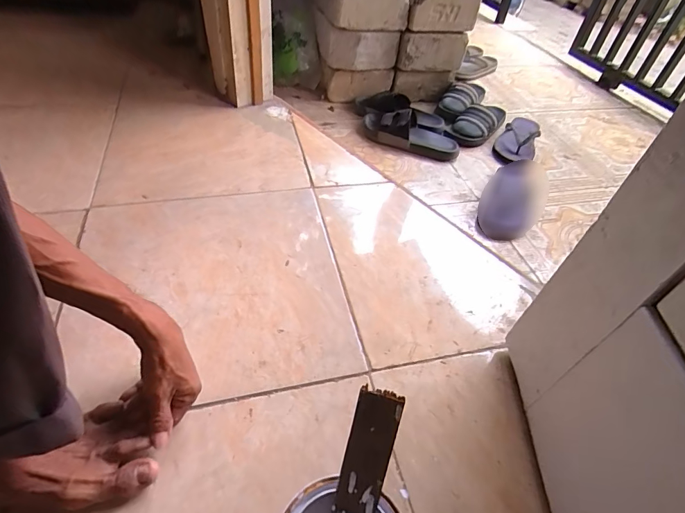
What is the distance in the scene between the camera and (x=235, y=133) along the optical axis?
0.903 metres

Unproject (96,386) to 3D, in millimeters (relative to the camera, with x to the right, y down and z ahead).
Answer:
(-300, 159, 485)

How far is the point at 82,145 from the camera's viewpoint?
0.831m

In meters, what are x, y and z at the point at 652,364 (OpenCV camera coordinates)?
(0.274, 0.095, 0.351)

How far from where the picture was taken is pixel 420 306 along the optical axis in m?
0.605

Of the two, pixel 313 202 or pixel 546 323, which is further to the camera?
pixel 313 202

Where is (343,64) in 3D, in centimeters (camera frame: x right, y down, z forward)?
(0.3, -53.6, 110.4)

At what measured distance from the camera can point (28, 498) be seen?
1.218 feet

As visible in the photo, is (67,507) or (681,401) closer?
(681,401)

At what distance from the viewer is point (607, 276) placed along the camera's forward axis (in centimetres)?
38.3

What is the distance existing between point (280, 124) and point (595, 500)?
88.0 centimetres

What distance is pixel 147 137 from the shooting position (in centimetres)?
87.9

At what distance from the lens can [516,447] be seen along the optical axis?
0.478m

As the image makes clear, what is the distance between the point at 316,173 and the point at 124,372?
49.7 centimetres

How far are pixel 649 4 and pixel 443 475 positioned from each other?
6.099 feet

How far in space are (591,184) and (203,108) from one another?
1.002 metres

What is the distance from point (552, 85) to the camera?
1459 millimetres

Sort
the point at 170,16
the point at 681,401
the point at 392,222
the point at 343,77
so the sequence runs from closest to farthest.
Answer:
the point at 681,401
the point at 392,222
the point at 343,77
the point at 170,16

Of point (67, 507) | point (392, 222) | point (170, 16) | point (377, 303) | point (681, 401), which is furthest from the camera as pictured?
point (170, 16)

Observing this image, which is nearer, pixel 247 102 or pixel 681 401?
pixel 681 401

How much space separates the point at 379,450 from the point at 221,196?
0.568 m

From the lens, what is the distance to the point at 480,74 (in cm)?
145.1

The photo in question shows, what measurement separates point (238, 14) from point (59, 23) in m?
0.891
